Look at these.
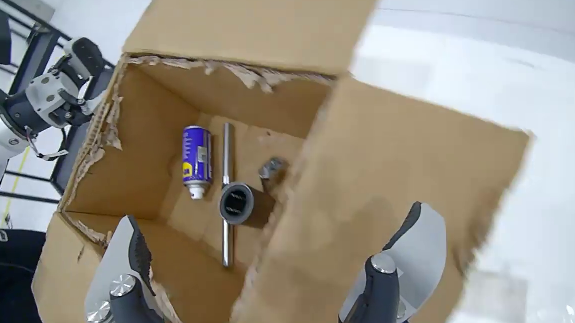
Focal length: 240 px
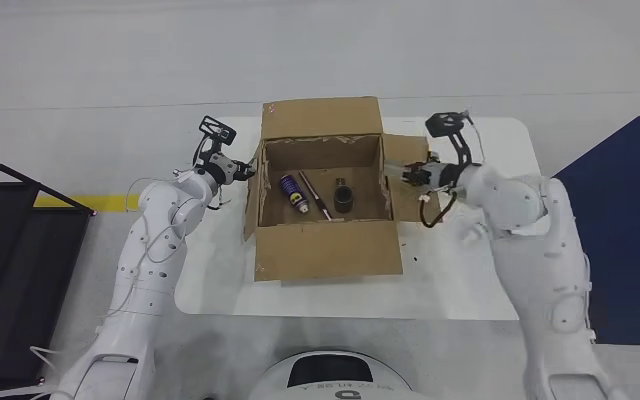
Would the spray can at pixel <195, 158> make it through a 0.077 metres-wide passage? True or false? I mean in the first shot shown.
true

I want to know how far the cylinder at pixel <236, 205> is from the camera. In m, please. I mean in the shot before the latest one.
0.309 metres

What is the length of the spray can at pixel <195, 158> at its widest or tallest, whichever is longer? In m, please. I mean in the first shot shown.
0.116 metres

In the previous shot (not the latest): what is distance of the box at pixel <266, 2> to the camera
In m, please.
0.202 metres

